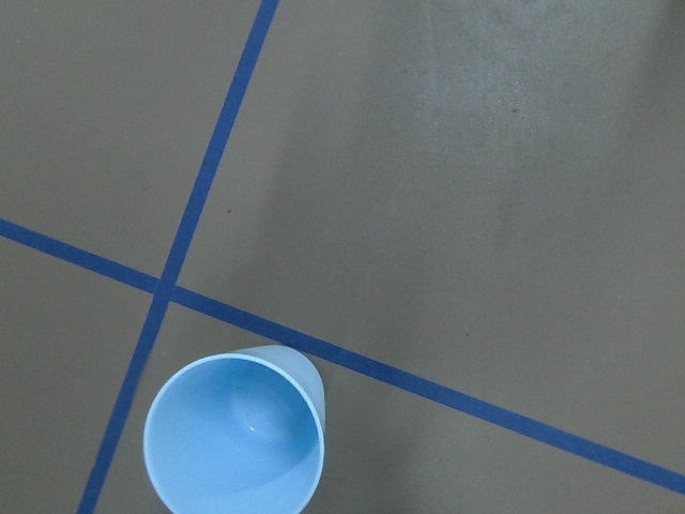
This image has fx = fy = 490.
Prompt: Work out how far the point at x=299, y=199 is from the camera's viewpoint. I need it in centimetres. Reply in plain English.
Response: The depth at the point at x=299, y=199 is 28.5 centimetres.

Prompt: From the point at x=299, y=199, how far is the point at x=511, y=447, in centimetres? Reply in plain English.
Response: A straight line from the point at x=299, y=199 to the point at x=511, y=447 would be 18.2 centimetres long.

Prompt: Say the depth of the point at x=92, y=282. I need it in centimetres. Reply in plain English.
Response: The point at x=92, y=282 sits 29.6 centimetres from the camera.

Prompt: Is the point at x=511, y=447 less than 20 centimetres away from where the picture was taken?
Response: no

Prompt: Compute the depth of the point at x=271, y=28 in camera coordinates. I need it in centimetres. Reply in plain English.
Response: Seen from the camera, the point at x=271, y=28 lies at a depth of 28.7 centimetres.

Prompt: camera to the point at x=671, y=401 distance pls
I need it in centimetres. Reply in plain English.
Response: From where the picture was taken, the point at x=671, y=401 is about 26.6 centimetres away.

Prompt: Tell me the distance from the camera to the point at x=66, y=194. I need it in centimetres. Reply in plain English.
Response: The image puts the point at x=66, y=194 at a depth of 29.8 centimetres.

